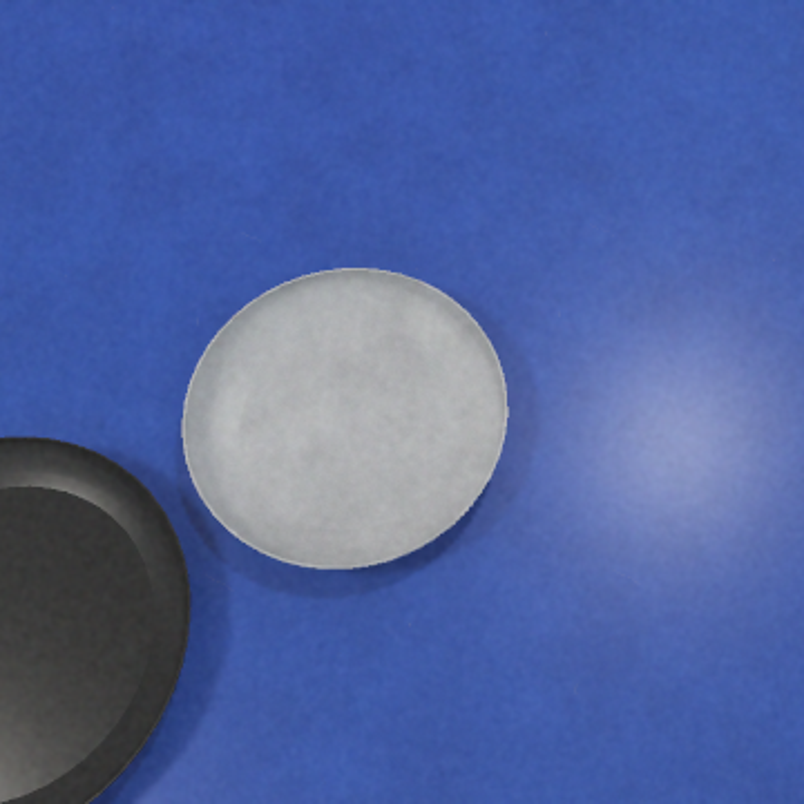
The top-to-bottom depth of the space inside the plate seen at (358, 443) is 2 cm.
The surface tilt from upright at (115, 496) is 67 deg.
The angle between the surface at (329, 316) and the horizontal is 21 deg.
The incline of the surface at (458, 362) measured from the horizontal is 23 deg.
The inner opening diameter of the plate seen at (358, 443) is 20 cm.
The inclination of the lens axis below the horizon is 66 deg.
